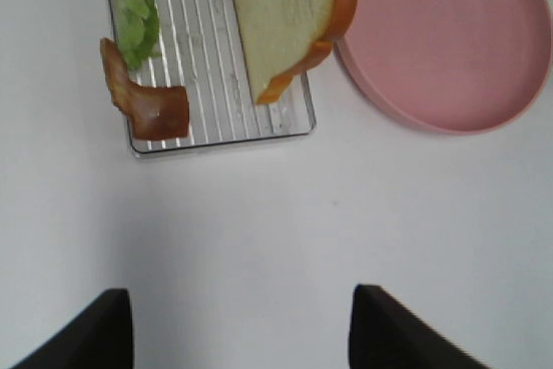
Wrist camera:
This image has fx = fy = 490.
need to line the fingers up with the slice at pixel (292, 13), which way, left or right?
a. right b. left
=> a
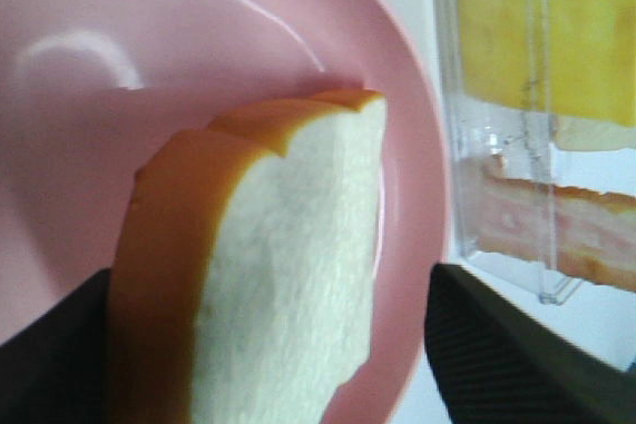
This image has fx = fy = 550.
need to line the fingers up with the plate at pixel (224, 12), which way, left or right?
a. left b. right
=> a
